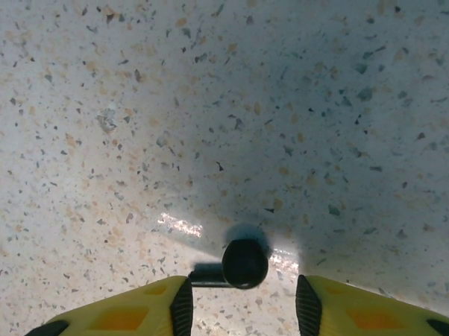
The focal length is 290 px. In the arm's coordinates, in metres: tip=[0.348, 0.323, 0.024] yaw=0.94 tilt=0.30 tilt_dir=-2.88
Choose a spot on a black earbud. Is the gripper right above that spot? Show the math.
Black earbud: at (244, 264)
Going straight down, the gripper lands at: (246, 283)
Offset right in the image: about -0.001 m
Offset up in the image: about 0.007 m
Image right, in the arm's axes = (cos(yaw), sin(yaw)) = (cos(0.94), sin(0.94)) = (0.590, 0.808)
Image up, in the arm's axes = (-sin(yaw), cos(yaw)) = (-0.808, 0.590)
Move = offset right * image right + offset up * image up = -0.001 * (0.590, 0.808) + 0.007 * (-0.808, 0.590) = (-0.006, 0.003) m
Target = tip + move = (0.348, 0.323) + (-0.006, 0.003) = (0.342, 0.326) m
Distance to move = sqrt((-0.006)^2 + 0.003^2) = 0.007 m
Lined up (within 0.02 m)? 0.007 < 0.02, so yes
